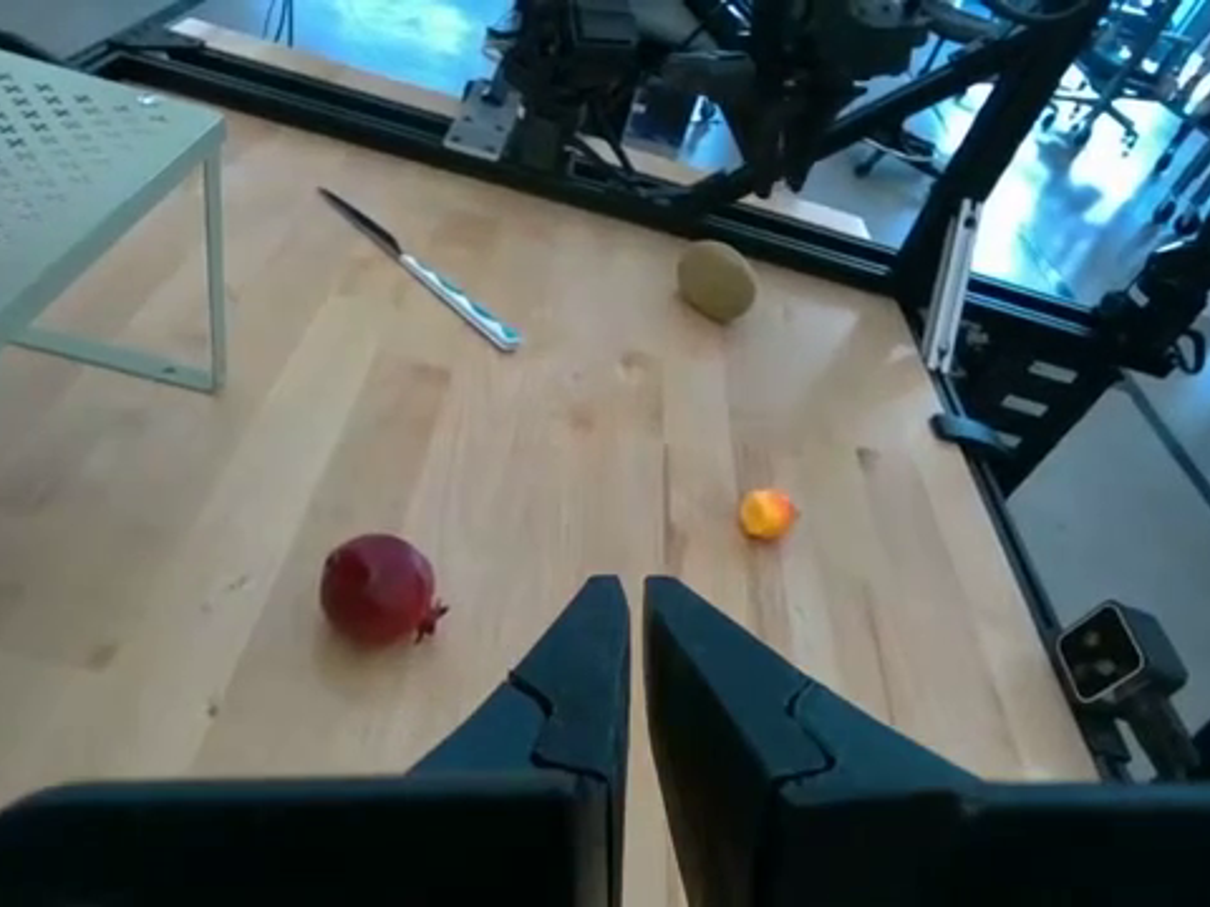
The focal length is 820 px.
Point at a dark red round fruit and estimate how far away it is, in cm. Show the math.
Pixel: (381, 605)
Edge pixels: (323, 609), (433, 573)
Size in pixels = √((433 - 323)² + (609 - 573)²) = 116 px
True size ≈ 4.9 cm
Distance from the camera = focal length · true size / size in pixels = 820 · 4.9 / 116 = 34.6 cm
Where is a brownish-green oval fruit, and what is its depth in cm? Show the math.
Pixel: (712, 268)
Edge pixels: (681, 256), (752, 304)
Size in pixels = √((752 - 681)² + (304 - 256)²) = 86 px
True size ≈ 6.8 cm
Distance from the camera = focal length · true size / size in pixels = 820 · 6.8 / 86 = 64.8 cm
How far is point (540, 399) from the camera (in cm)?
52.3
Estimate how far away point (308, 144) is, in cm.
69.5
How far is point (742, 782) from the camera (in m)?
0.066
